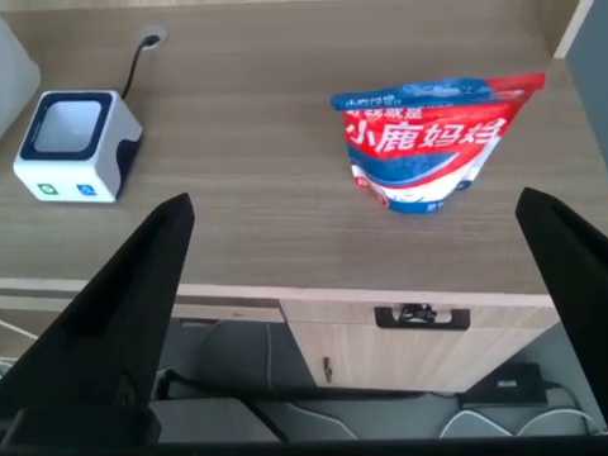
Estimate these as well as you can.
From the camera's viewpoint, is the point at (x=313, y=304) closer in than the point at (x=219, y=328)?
yes
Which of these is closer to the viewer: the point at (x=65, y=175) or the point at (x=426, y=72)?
point at (x=65, y=175)
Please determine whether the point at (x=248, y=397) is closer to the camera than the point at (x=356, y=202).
no
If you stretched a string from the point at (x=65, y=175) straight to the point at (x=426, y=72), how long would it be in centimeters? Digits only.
45.3
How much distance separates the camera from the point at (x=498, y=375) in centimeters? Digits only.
98.1
